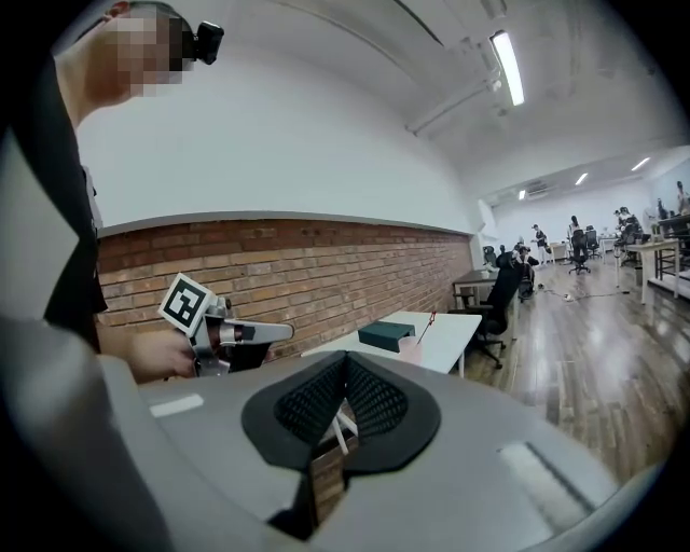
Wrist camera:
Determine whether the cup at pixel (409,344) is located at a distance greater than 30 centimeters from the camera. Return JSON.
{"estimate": true}
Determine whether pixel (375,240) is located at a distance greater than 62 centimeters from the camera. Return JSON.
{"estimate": true}
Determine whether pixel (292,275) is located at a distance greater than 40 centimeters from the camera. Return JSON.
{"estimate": true}
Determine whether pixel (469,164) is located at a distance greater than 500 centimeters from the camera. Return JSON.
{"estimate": false}
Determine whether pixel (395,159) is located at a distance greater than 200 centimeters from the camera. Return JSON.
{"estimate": false}
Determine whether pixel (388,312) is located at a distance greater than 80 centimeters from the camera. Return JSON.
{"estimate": true}
